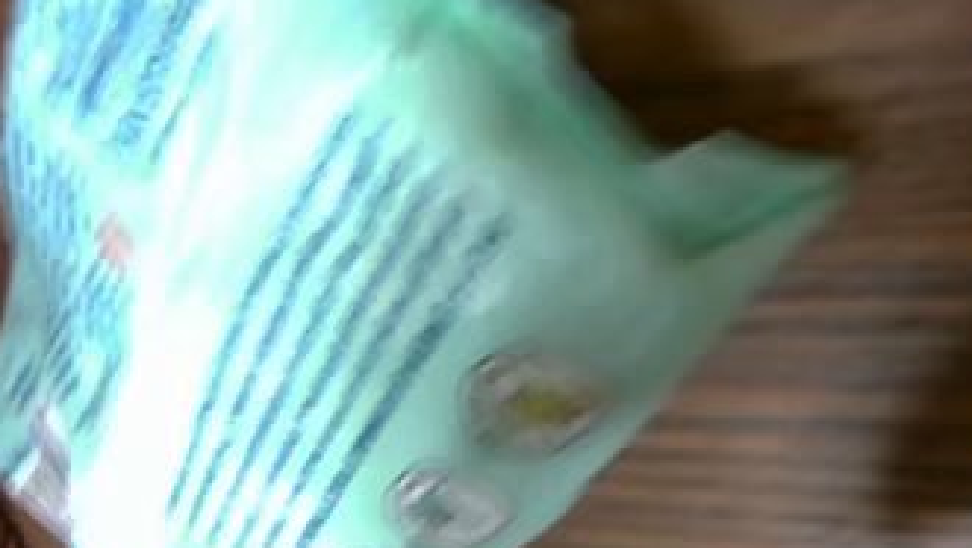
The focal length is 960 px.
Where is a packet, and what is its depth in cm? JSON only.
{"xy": [384, 281], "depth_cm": 8.1}
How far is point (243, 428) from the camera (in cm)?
9.6
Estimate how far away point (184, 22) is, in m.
0.079
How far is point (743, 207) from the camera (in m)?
0.079
